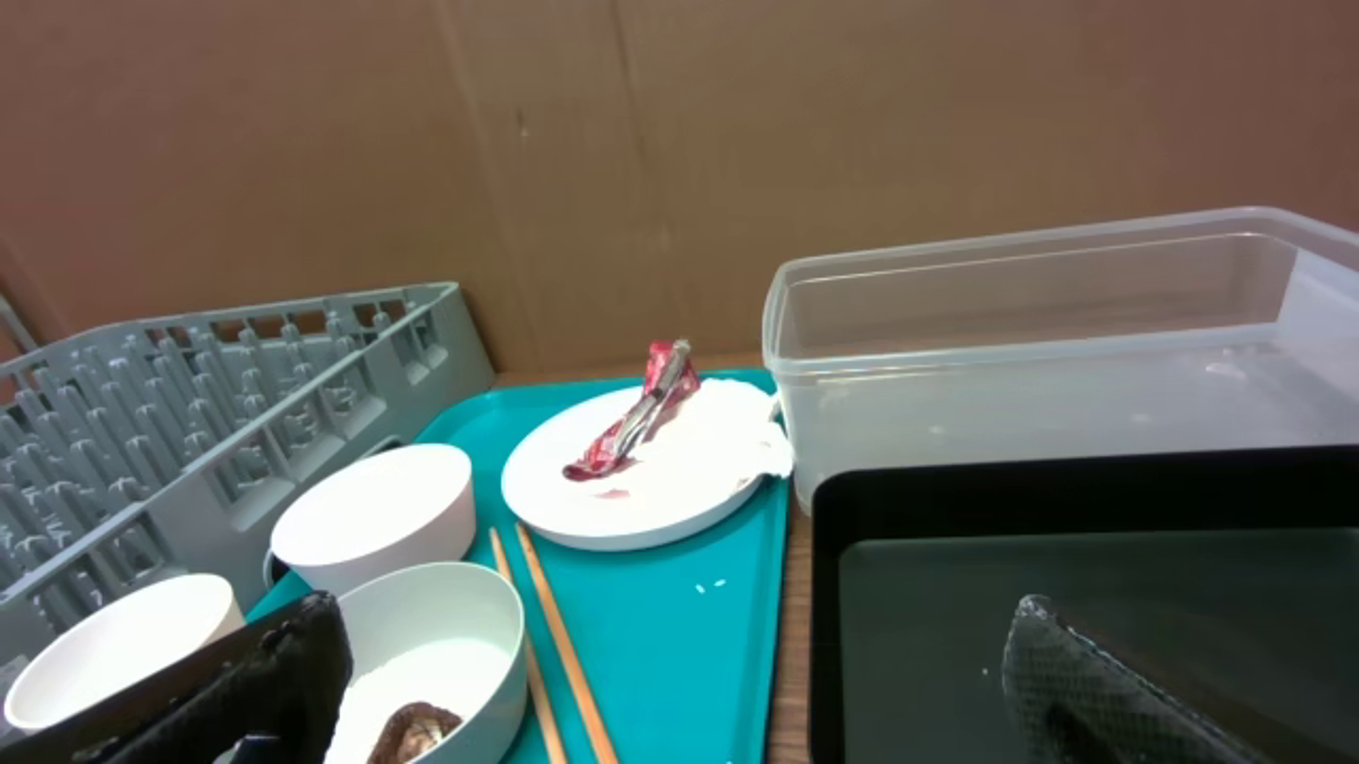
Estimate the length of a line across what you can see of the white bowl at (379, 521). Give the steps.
Actual size ≈ 11.4 cm
Opposite edges: (273, 551), (469, 490)
Apparent size = √((469 − 273)² + (551 − 490)²) = 205 px
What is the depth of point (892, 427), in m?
0.365
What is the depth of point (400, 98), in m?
0.603
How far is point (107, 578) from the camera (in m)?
0.337
